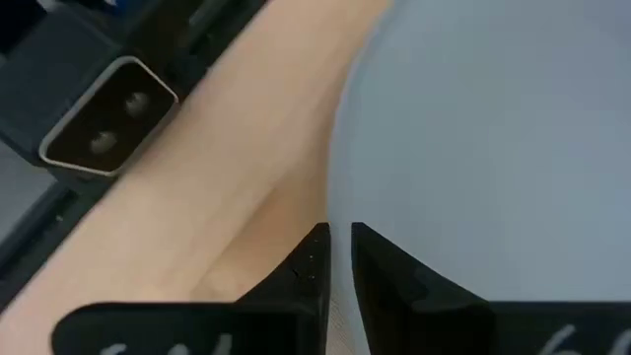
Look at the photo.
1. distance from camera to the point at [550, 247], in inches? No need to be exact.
6
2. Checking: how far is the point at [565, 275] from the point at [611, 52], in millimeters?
106
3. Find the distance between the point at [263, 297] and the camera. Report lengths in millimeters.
59
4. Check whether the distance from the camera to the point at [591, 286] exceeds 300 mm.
no
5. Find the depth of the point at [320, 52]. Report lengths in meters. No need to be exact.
0.15
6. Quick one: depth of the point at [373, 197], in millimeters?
136
